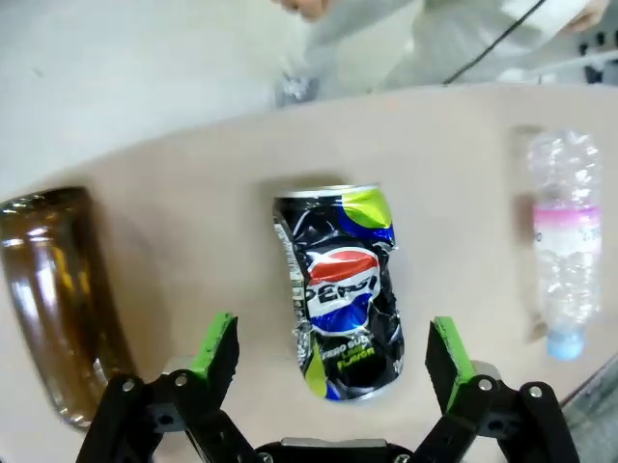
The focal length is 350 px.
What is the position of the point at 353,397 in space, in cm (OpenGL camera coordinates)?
(2.2, -7.9, -15.8)

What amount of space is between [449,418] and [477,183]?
0.165m

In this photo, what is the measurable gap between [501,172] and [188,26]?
0.866 meters

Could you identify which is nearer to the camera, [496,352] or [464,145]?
[464,145]

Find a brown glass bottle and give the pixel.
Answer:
(58, 300)

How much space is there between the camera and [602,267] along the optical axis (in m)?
0.249

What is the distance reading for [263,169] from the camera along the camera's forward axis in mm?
179

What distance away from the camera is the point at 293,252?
15.2cm

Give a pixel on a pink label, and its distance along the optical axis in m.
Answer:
(562,251), 0.196 m

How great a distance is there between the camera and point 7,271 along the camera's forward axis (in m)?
0.117

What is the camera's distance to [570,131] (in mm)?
213

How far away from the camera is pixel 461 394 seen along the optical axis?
92 millimetres

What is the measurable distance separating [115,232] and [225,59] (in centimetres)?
78.8

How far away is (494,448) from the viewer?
25.7 cm

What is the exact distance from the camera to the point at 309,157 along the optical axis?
183mm

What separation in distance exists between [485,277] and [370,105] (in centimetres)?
13.6

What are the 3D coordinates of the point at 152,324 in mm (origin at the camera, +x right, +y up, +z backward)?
(-88, -50, -180)

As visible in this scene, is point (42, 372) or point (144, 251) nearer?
point (42, 372)

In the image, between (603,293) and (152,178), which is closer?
(152,178)
